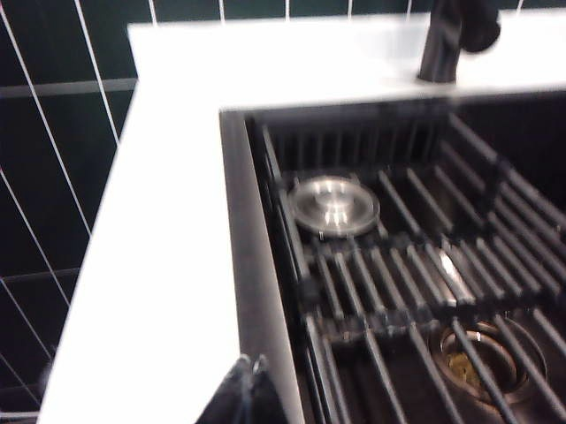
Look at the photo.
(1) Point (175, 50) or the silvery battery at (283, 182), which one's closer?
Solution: I can't answer that: there isn't a silvery battery in the photo.
(2) Point to a round silver drain cover, then give the depth in cm.
Solution: (334, 205), 36 centimetres
(3) Is point (340, 214) at a shallower depth than point (255, 52)? Return a boolean.
Solution: True
